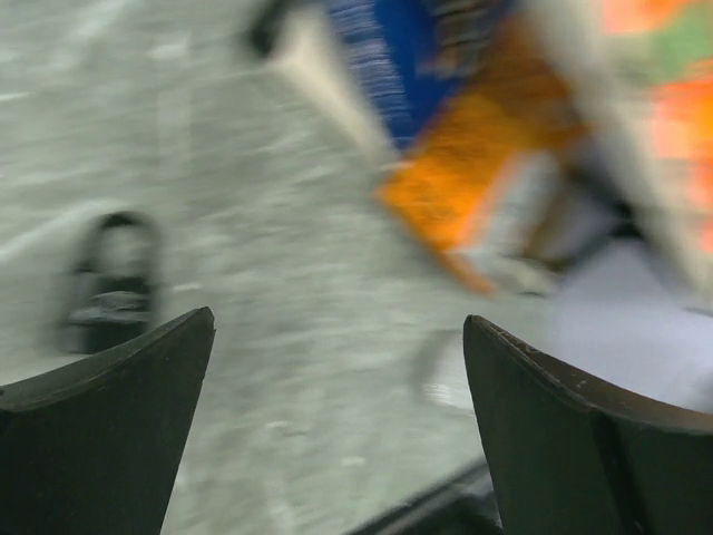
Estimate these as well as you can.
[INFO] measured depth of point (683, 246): 36.0 centimetres
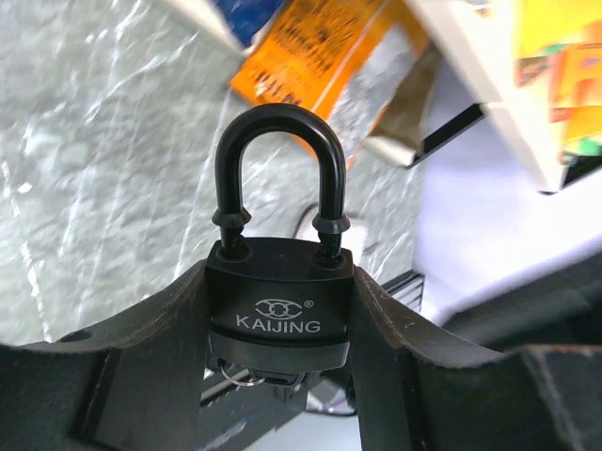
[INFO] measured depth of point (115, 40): 28.4 centimetres
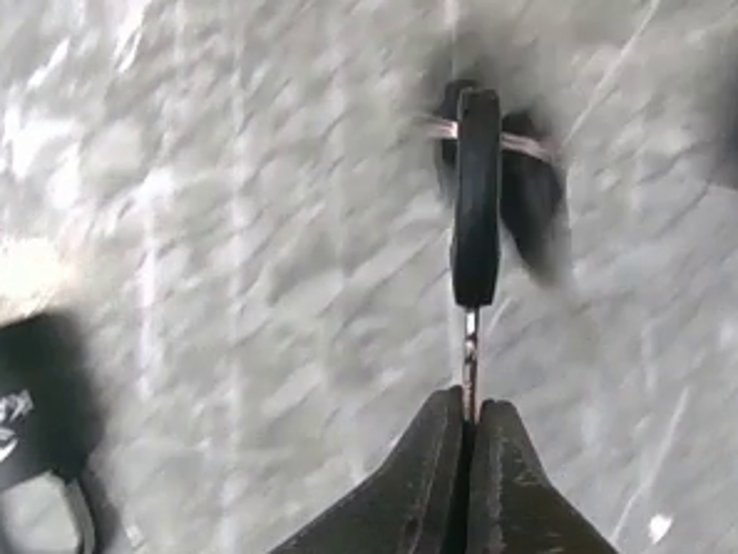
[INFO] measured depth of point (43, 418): 31.1 centimetres
